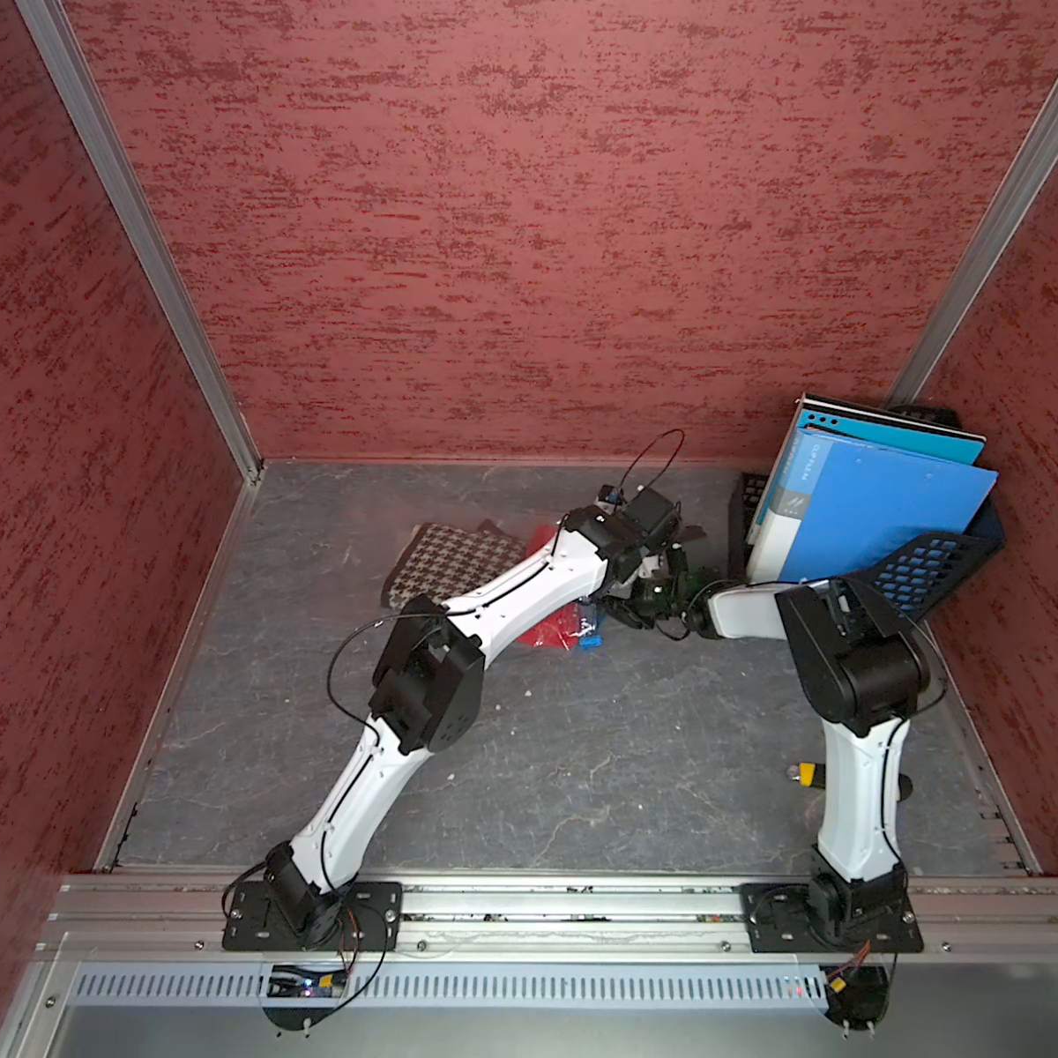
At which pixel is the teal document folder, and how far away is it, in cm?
(815, 416), 87.6 cm
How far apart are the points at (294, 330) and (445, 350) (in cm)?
24.6
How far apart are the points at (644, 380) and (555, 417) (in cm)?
17.5
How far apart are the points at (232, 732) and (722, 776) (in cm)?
68.4
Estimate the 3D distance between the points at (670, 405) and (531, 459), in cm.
28.8
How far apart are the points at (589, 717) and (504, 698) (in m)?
0.126
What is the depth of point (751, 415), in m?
1.166
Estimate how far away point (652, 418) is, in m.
1.168
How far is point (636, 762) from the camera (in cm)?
87.8
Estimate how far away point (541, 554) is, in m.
0.652
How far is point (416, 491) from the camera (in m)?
1.192
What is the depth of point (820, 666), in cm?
57.2
